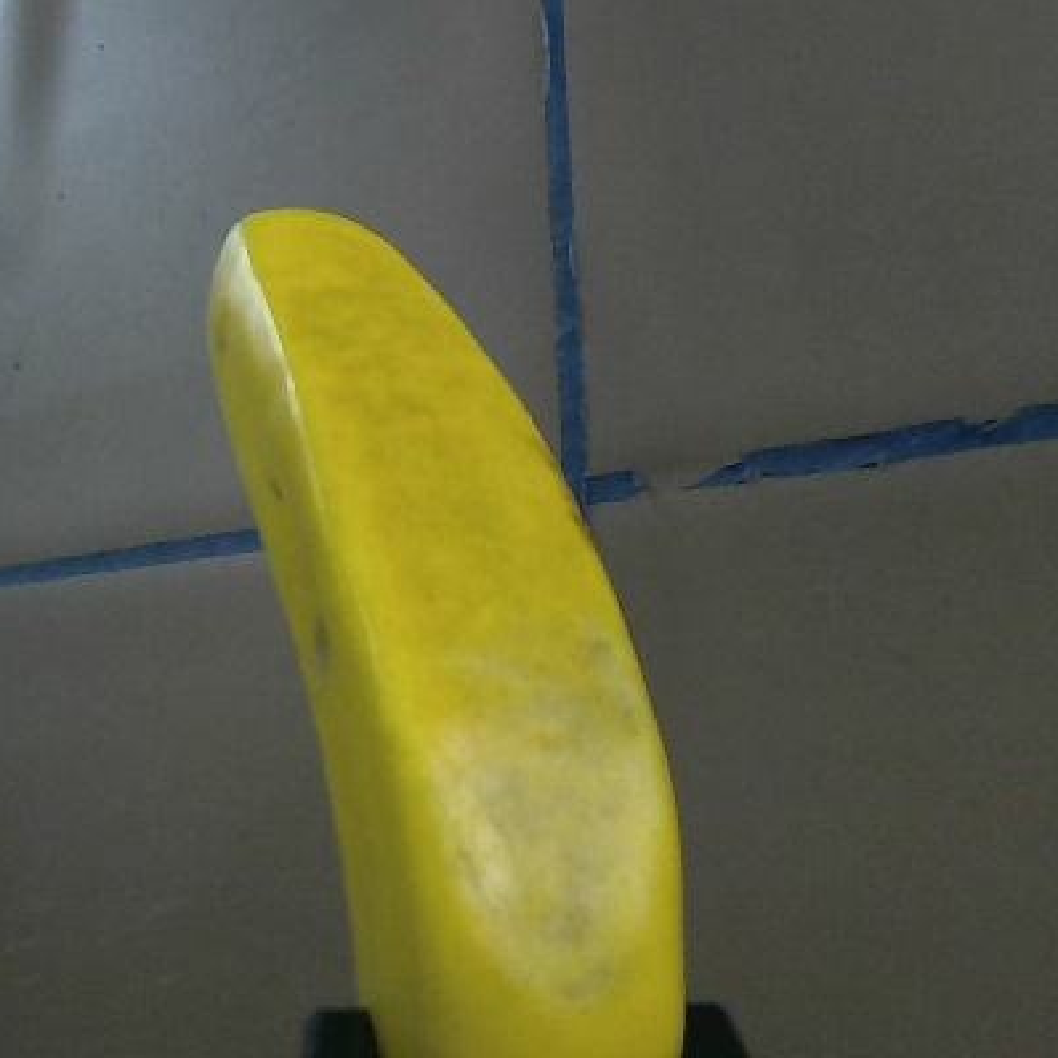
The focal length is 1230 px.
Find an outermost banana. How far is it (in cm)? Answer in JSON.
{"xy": [498, 780], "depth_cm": 11.9}
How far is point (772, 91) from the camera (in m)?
0.411
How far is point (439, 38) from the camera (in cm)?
51.0
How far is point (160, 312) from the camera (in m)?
0.575
